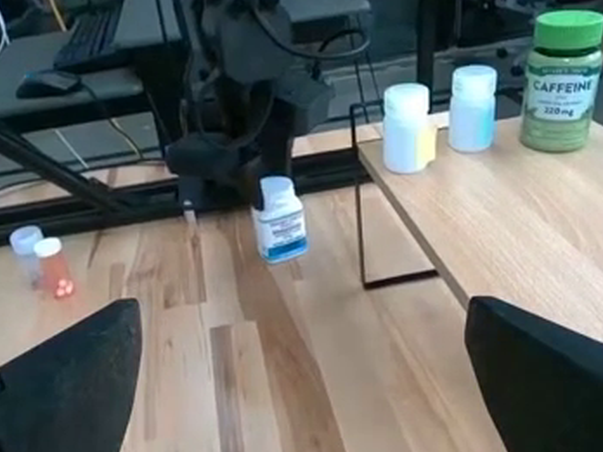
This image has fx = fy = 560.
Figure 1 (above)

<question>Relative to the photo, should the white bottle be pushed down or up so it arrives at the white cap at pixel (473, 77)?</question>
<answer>up</answer>
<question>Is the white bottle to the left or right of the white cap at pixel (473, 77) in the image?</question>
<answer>left</answer>
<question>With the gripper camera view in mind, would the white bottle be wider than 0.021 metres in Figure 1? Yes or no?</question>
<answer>yes</answer>
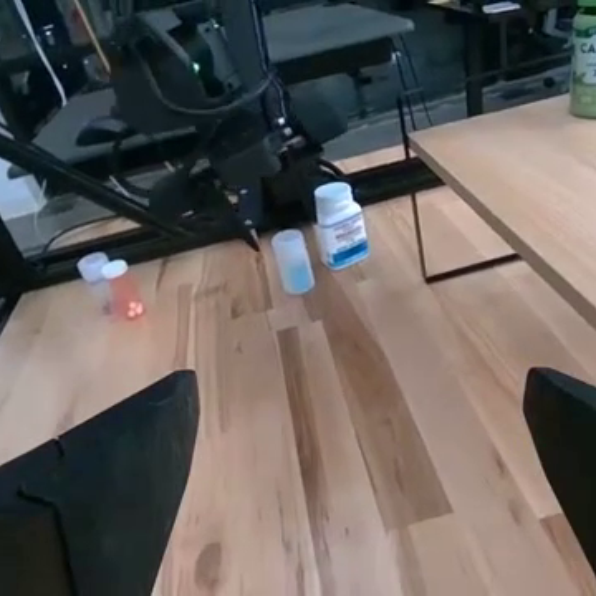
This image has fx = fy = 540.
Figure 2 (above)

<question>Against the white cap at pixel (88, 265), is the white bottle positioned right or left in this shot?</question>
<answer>right</answer>
